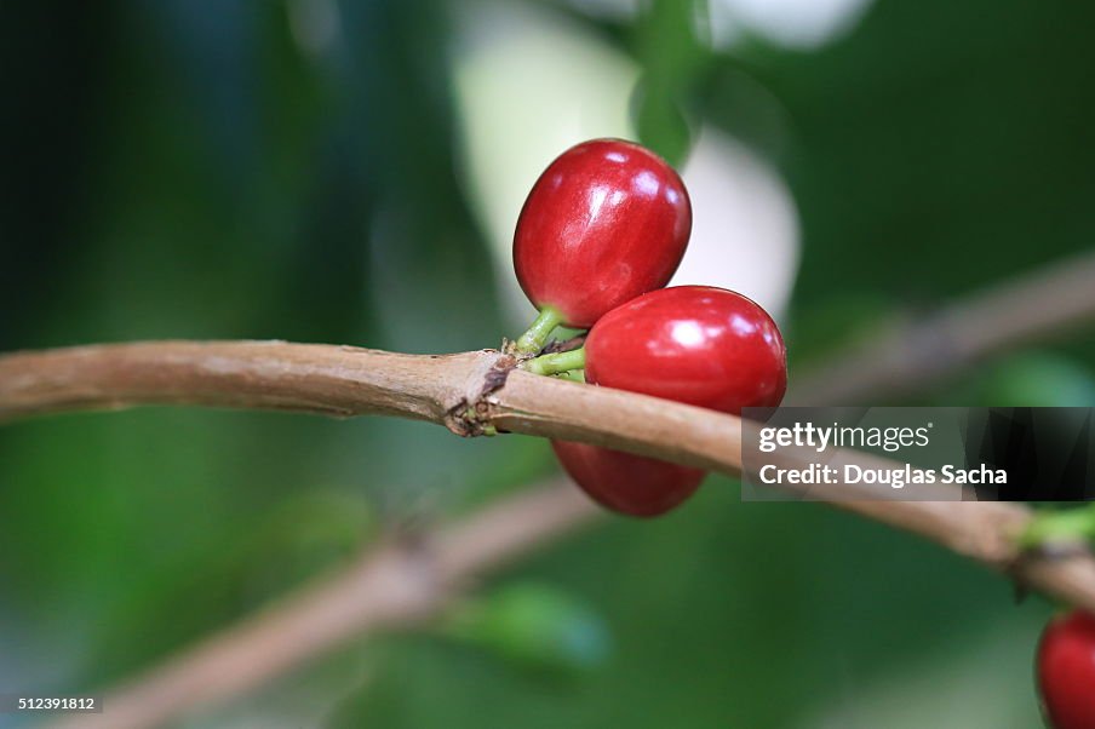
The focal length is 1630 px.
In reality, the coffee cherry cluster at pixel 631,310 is 1.7 centimetres wide.
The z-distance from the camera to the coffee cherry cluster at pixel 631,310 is 11.9 centimetres.
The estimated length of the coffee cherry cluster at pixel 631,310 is 2.7 centimetres.
